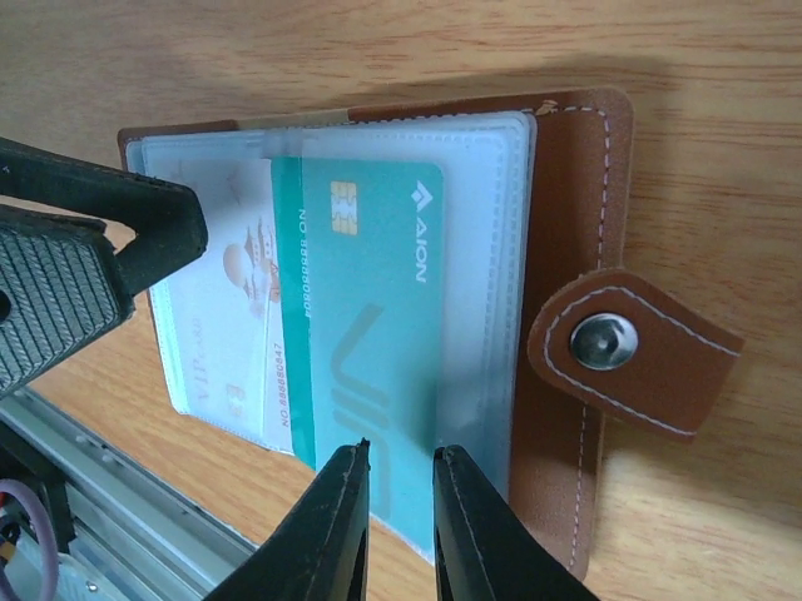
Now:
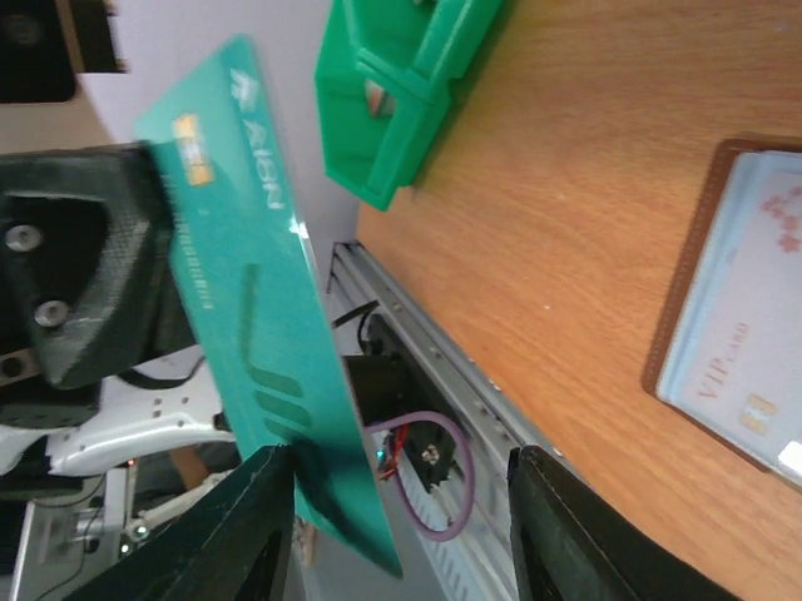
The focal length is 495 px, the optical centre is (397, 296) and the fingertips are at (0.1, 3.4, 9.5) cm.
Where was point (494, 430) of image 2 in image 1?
[100, 461]
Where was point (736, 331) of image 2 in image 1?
[194, 327]
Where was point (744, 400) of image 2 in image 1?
[225, 391]
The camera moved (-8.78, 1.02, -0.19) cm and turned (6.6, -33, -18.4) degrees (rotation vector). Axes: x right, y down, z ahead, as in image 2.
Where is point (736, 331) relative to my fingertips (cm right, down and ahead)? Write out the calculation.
Same point in image 1: (194, 327)
Lens distortion: small
Corrected for the turn = (194, 327) rotated by (-6.6, 33, 18.4) degrees = (477, 364)
Shift in x = 477 - 736 = -259 px
Pixels from centre = 477 - 397 = 80 px
Depth = (focal length × move right - pixels from centre × move ahead) / shift = (495 × (-8.78) - 80 × (-0.19)) / (-259) = (-4346.1 - (-15.2)) / (-259) = -4330.9 / (-259) = 16.7 cm
Right of the camera ≈ 11.6 cm
Down from the camera ≈ 1.2 cm
Offset = (right, down, depth) - fingertips = (11.6, 1.2, 16.7) - (0.1, 3.4, 9.5) = (11.5, -2.2, 7.2) cm
Between the fingers? no
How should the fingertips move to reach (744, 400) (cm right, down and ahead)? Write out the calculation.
Same point in image 1: (225, 391)
Lens distortion: small
Corrected for the turn = (225, 391) rotated by (-6.6, 33, 18.4) degrees = (483, 434)
Shift in x = 483 - 744 = -261 px
Pixels from centre = 483 - 397 = 86 px
Depth = (focal length × move right - pixels from centre × move ahead) / shift = (495 × (-8.78) - 86 × (-0.19)) / (-261) = (-4346.1 - (-16.34)) / (-261) = -4329.76 / (-261) = 16.6 cm
Right of the camera ≈ 11.8 cm
Down from the camera ≈ 3.5 cm
Offset = (right, down, depth) - fingertips = (11.8, 3.5, 16.6) - (0.1, 3.4, 9.5) = (11.7, 0.1, 7.1) cm
Between the fingers? no
